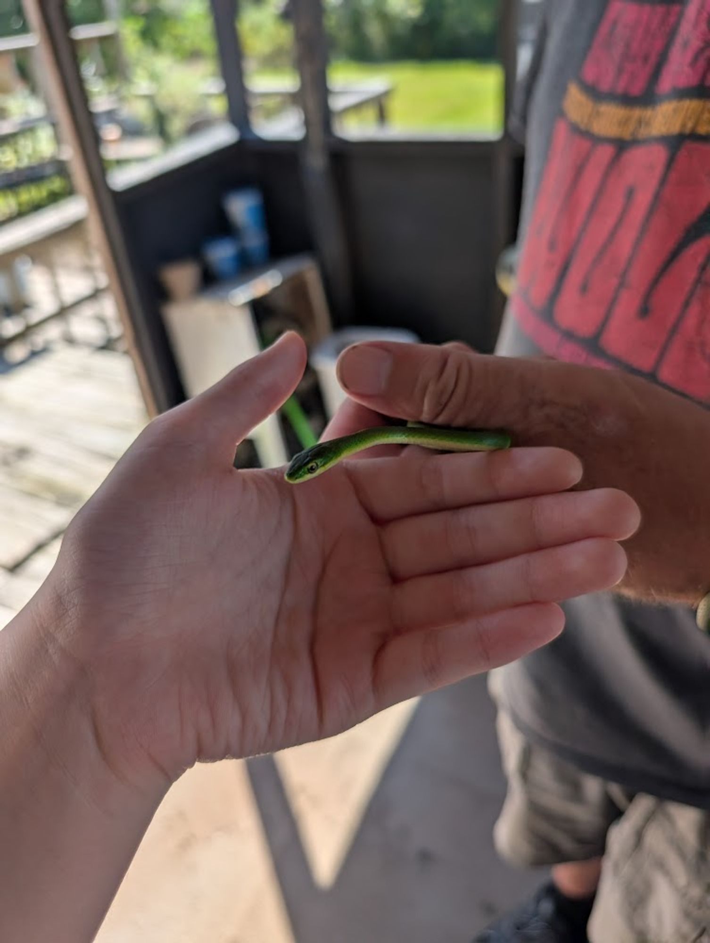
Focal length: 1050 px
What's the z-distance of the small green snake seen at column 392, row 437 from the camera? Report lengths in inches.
12.4 in
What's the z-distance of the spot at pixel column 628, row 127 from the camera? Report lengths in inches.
11.8 in
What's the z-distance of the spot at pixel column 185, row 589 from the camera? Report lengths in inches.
11.3 in
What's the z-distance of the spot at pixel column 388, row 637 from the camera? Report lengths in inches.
11.6 in
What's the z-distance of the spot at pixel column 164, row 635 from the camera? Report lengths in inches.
11.2 in
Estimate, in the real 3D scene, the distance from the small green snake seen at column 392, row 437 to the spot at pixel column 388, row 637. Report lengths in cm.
6.0 cm
